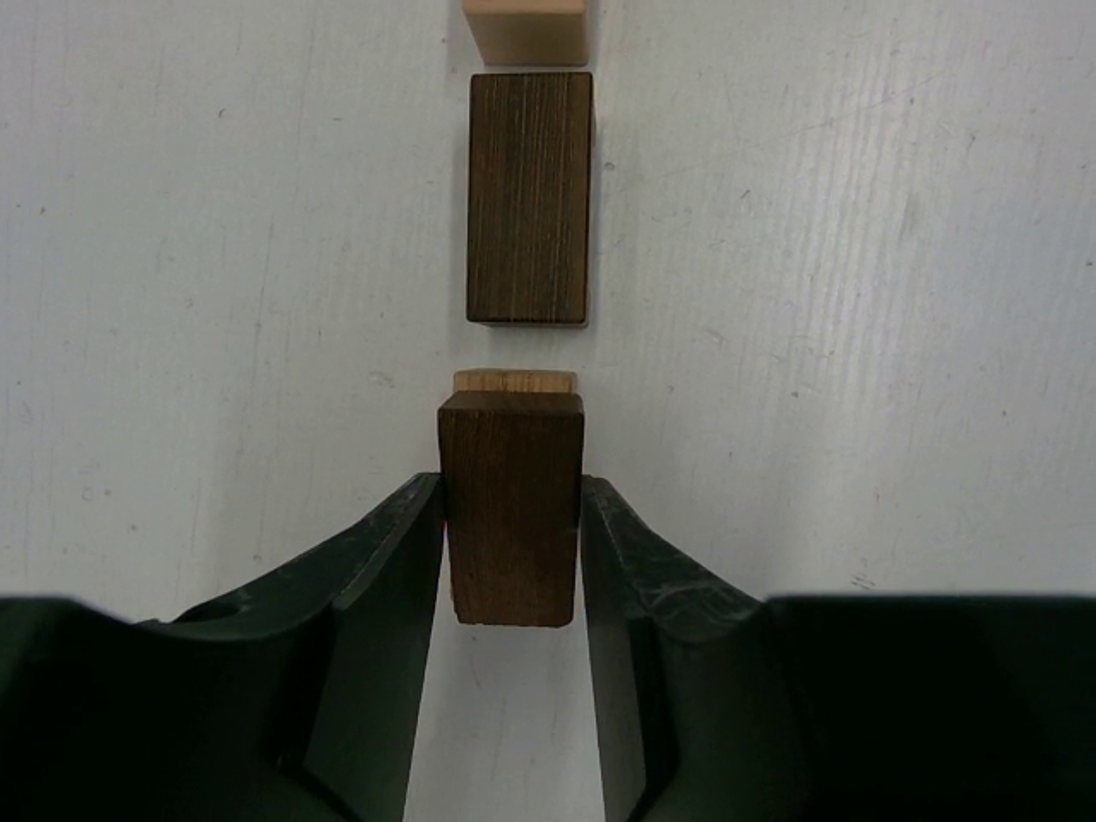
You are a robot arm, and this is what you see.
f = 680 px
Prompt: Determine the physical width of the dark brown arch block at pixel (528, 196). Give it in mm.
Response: 29

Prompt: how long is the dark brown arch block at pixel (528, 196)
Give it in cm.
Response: 6.0

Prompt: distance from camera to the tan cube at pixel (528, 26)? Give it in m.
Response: 0.165

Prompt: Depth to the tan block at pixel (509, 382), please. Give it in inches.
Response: 6.4

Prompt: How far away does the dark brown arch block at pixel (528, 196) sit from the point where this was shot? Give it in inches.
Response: 6.4

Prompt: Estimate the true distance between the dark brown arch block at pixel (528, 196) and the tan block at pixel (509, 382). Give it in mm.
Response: 45

